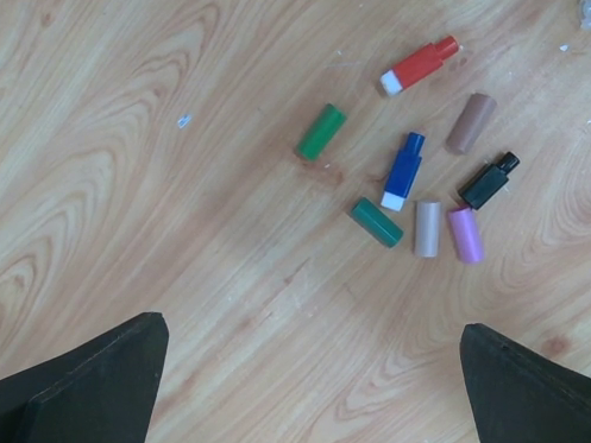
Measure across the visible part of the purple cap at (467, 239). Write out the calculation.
Actual span ≈ 3.1 cm
Edge pixels: (460, 209), (474, 263)
Span in the image = √((474 - 460)² + (263 - 209)²) = 56 px
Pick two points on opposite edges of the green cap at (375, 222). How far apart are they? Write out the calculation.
Actual span ≈ 3.1 cm
Edge pixels: (357, 205), (398, 243)
Span in the image = √((398 - 357)² + (243 - 205)²) = 56 px
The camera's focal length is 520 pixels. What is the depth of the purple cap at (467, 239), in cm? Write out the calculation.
Distance = focal length × actual span / span in the image = 520 × 3.1 / 56 = 28.8 cm
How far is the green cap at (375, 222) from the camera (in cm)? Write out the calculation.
Distance = focal length × actual span / span in the image = 520 × 3.1 / 56 = 28.8 cm
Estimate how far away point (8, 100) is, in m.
0.296
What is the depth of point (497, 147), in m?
0.273
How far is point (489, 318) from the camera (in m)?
0.294
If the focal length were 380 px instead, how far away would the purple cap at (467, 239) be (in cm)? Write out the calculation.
Distance = focal length × actual span / span in the image = 380 × 3.1 / 56 = 21.0 cm
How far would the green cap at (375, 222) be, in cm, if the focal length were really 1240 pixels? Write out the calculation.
Distance = focal length × actual span / span in the image = 1240 × 3.1 / 56 = 68.6 cm
